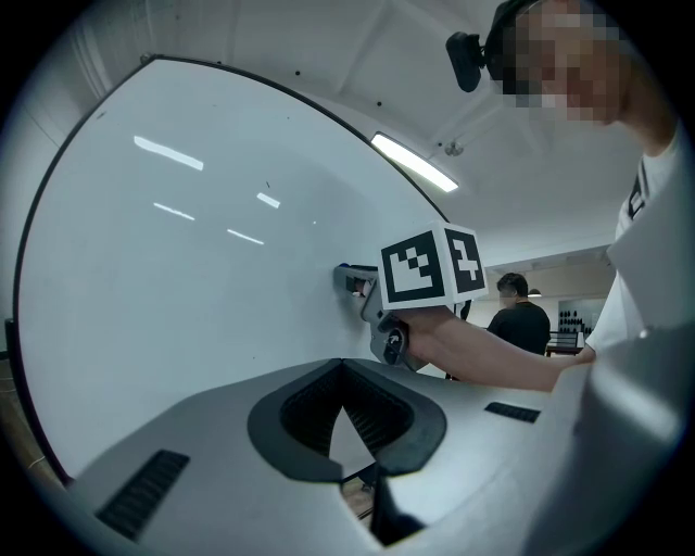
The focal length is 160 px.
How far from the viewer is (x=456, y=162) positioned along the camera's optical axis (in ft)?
6.247

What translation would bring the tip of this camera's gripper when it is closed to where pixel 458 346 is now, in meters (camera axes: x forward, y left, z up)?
(0.029, -0.104, -0.015)

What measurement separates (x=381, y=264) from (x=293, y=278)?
135mm

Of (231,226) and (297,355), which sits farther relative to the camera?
(297,355)

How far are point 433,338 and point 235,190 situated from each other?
31.2cm

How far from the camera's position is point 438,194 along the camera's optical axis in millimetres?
2573

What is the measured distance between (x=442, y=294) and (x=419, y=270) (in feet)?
0.087

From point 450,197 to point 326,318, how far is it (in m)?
3.441

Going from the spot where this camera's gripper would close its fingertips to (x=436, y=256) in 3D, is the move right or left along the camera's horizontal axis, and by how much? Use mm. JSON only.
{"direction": "right", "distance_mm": 62}

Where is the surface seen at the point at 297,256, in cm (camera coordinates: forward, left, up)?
(23.7, 7.5, 3.3)

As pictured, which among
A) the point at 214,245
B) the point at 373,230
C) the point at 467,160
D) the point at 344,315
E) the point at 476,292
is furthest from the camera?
the point at 467,160

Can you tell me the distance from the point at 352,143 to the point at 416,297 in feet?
1.302

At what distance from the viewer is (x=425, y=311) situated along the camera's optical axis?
0.537 ft

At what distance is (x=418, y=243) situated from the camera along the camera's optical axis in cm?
12.9

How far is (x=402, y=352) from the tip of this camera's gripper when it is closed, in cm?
9.8

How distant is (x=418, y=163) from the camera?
5.044 feet

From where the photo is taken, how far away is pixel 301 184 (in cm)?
24.8

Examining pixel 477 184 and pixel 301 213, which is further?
pixel 477 184

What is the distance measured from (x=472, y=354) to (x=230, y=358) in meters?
0.276

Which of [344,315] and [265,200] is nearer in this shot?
[265,200]

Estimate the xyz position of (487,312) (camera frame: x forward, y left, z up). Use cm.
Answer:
(450.4, -472.6, -113.8)

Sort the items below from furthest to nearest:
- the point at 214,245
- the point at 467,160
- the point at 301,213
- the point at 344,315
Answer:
the point at 467,160 > the point at 344,315 > the point at 301,213 > the point at 214,245

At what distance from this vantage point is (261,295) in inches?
7.99

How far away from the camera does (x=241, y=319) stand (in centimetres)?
18.5

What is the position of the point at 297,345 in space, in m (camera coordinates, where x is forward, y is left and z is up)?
(0.226, 0.074, -0.099)

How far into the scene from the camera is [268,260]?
212mm

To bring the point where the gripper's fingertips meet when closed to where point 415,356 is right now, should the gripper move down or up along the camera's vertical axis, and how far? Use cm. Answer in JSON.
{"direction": "down", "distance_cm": 4.2}
